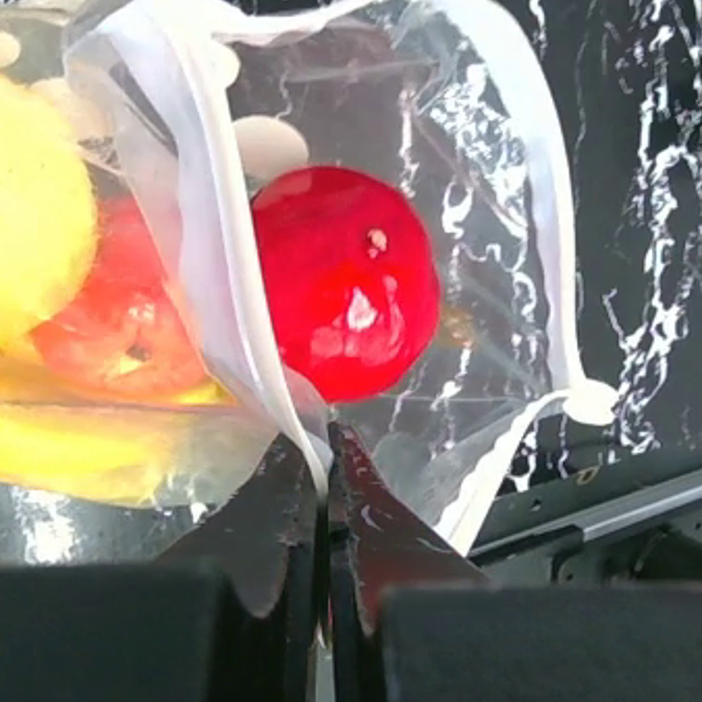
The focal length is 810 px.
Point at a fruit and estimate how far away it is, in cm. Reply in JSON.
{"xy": [343, 241], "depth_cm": 22.6}
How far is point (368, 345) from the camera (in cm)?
23.1
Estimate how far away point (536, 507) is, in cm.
53.9
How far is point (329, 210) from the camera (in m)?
0.228
